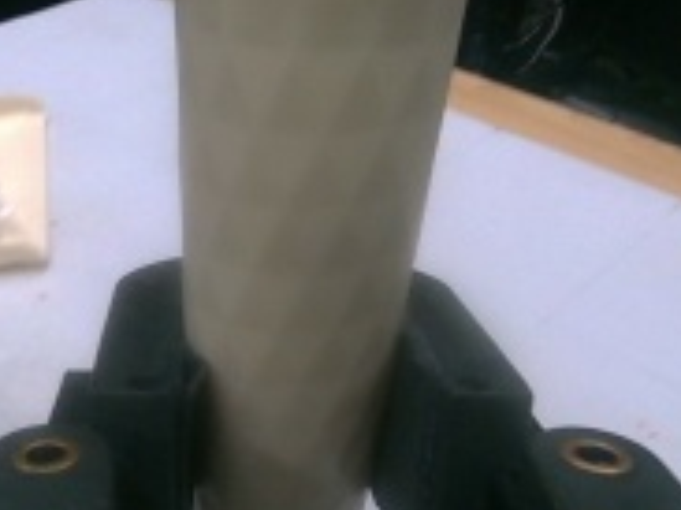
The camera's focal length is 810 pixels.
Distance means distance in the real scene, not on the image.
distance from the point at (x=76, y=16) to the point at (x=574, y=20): 63 inches
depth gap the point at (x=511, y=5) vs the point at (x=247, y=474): 72 inches
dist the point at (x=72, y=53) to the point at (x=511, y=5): 59 inches
